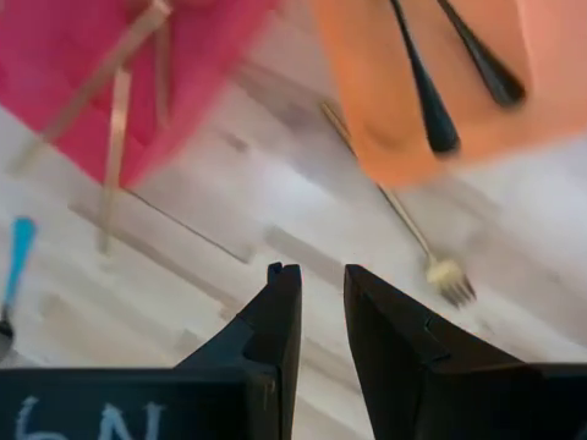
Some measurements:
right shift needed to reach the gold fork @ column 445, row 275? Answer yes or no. Yes
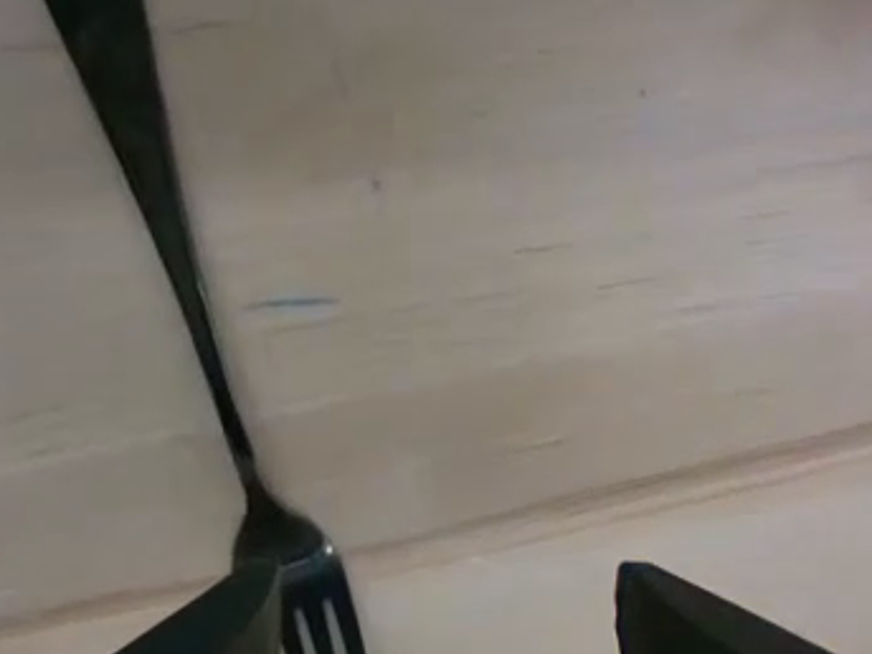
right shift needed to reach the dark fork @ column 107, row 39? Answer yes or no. No
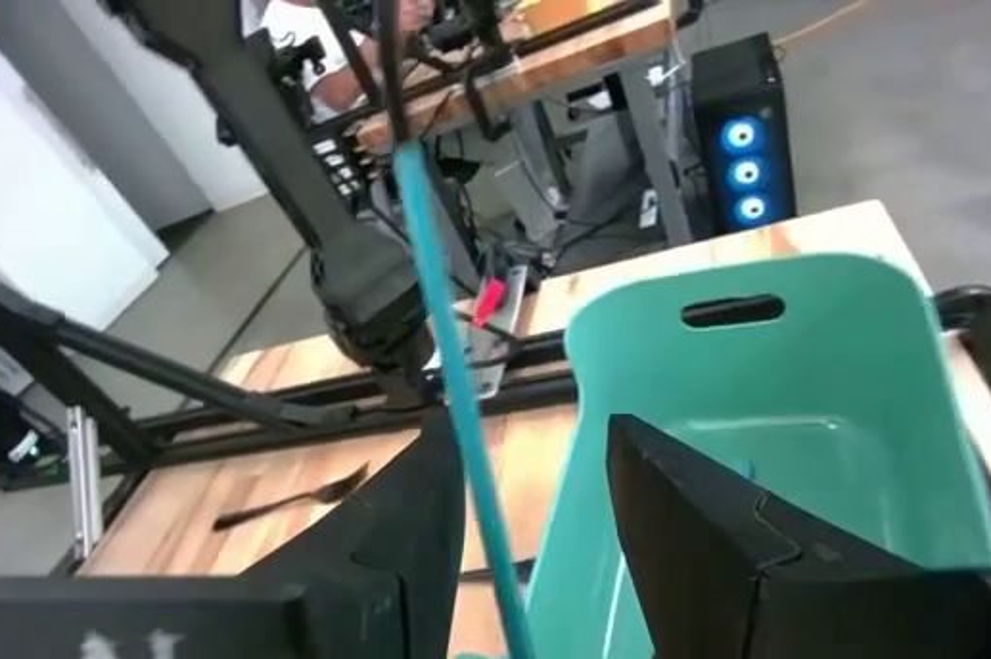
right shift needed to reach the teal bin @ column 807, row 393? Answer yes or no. Yes
